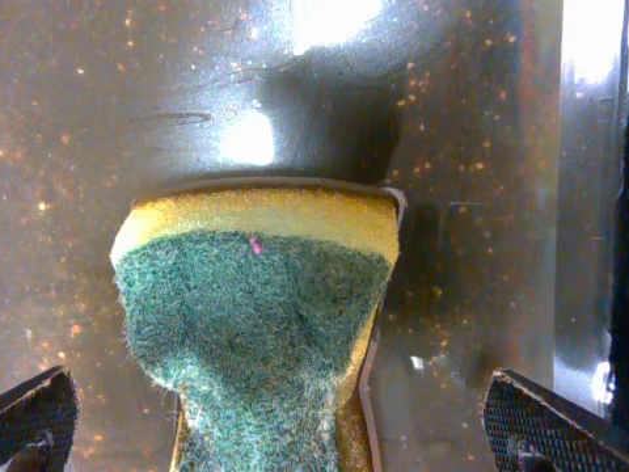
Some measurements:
From the viewpoint of this photo, the surface at (343, 37) is 8.8 cm away.
The vector from the surface at (497, 75) to the surface at (26, 176) has a length of 10.9 cm.
From the viewpoint of this photo, the surface at (495, 290) is 10.3 cm away.
Measured from the camera, the surface at (319, 172) is 9.6 cm away.
Along the camera's viewing axis, the surface at (26, 176) is 9.7 cm out.
The surface at (337, 223) sits 8.2 cm from the camera.
